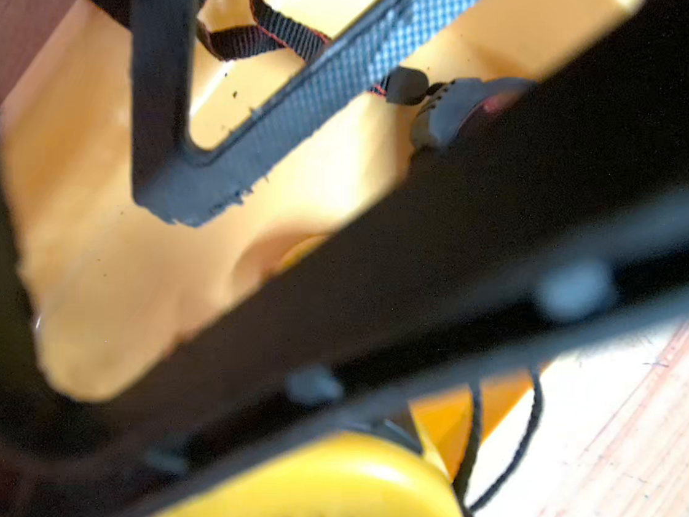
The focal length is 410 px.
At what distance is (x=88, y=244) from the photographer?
0.549 feet

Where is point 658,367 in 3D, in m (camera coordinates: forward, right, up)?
(0.209, 0.148, -0.050)

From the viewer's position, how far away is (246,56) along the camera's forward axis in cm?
16.4

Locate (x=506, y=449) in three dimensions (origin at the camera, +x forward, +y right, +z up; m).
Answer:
(0.200, 0.076, -0.086)

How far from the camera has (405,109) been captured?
182 millimetres

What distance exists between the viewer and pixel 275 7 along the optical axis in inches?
6.69

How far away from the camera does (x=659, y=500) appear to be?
21.4 centimetres

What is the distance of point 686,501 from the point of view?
21.6cm

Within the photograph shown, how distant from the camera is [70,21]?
0.10m

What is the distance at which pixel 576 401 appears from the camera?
0.20m

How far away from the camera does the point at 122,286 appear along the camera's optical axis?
169 millimetres
